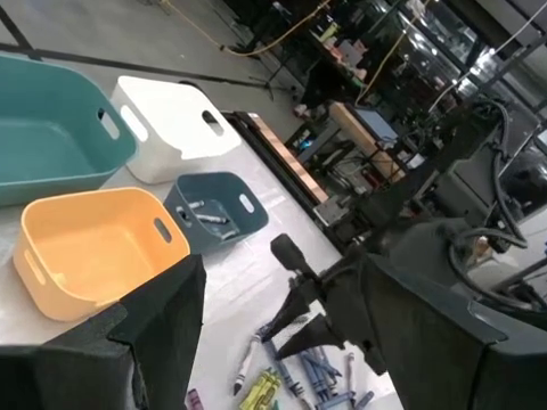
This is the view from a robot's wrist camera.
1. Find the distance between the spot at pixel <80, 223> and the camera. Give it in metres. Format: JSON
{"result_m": 0.37}
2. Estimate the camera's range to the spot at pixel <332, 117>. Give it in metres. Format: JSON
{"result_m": 2.00}
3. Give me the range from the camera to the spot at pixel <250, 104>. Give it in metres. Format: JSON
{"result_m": 3.24}
